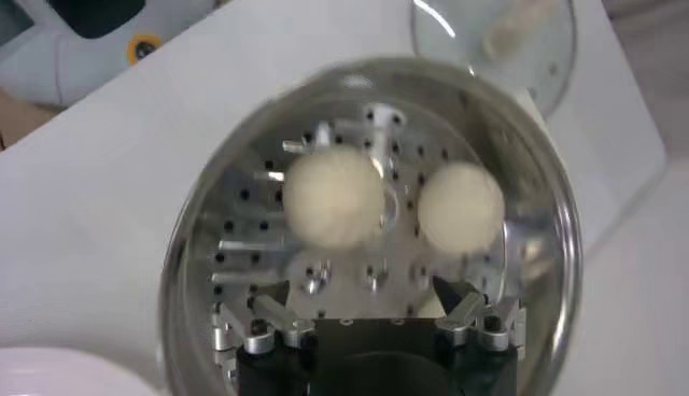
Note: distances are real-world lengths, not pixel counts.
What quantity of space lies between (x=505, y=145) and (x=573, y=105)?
1.208 ft

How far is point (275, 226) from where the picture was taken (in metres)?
0.26

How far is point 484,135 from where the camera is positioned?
29.2 cm

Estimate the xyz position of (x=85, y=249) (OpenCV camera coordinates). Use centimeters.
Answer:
(-26.2, 4.5, 35.1)

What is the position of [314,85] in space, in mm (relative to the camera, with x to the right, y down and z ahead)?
(-18, -65, 195)

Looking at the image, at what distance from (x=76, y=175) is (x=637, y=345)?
68.5cm

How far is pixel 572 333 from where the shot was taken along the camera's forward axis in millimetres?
273

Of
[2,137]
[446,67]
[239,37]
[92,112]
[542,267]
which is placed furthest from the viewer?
[2,137]

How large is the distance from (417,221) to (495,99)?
11.4cm

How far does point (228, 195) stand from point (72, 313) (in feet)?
0.80

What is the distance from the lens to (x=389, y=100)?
0.29 meters

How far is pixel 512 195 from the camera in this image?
30.8 centimetres

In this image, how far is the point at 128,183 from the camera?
36.1 cm

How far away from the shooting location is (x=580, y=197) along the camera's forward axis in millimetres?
571

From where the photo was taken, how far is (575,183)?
56.6 cm

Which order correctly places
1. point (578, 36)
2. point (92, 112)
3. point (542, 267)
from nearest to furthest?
point (542, 267), point (92, 112), point (578, 36)

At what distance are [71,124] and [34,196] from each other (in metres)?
0.08

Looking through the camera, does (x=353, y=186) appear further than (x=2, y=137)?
No

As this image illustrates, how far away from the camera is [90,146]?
349 millimetres

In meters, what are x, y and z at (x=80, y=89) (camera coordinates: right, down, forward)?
(-0.601, -0.258, 0.790)

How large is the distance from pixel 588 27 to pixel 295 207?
59.3cm

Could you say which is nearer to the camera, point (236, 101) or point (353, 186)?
point (353, 186)

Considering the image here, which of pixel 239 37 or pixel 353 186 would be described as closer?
pixel 353 186
